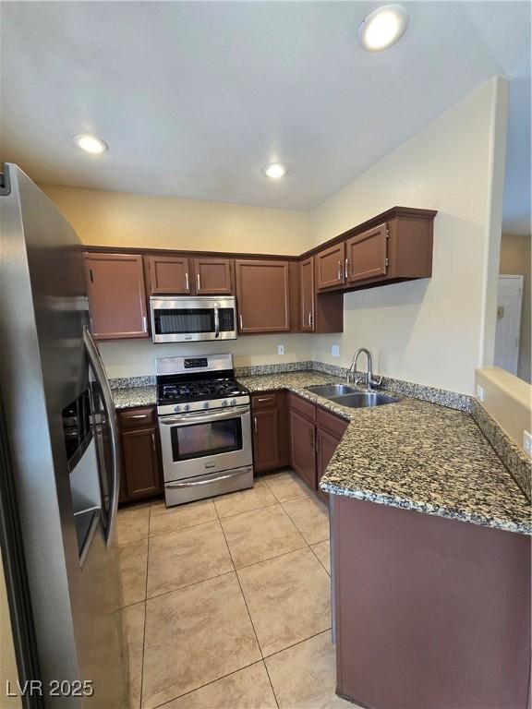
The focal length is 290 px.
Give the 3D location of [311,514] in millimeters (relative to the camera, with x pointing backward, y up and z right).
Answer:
(-2322, -1281, 365)

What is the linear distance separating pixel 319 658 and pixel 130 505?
1881 mm

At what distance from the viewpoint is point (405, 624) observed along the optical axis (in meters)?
1.03

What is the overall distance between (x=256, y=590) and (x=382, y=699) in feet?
2.50

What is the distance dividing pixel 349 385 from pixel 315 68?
217cm

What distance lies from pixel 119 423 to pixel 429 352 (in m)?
2.45

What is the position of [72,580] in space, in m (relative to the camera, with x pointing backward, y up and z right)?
(-0.69, -0.53, -0.46)

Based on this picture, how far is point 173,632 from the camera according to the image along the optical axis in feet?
4.83

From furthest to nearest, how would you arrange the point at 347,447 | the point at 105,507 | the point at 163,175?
the point at 163,175
the point at 347,447
the point at 105,507

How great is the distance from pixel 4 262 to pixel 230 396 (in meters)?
2.12

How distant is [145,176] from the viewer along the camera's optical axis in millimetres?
2494

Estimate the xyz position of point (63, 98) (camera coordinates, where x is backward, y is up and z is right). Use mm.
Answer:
(-1593, 1405, -1111)

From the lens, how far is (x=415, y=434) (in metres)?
1.49

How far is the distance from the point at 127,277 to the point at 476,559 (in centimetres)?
284

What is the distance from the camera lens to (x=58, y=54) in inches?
52.6

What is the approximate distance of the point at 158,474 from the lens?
253 cm

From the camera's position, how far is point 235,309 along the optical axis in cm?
290

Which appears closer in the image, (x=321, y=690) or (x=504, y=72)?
(x=321, y=690)

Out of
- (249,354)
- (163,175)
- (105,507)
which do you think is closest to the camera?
(105,507)

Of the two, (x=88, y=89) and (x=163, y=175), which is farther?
(x=163, y=175)

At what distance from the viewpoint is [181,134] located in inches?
76.6

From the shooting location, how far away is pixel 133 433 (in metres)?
2.42

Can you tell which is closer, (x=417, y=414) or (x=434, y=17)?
(x=434, y=17)
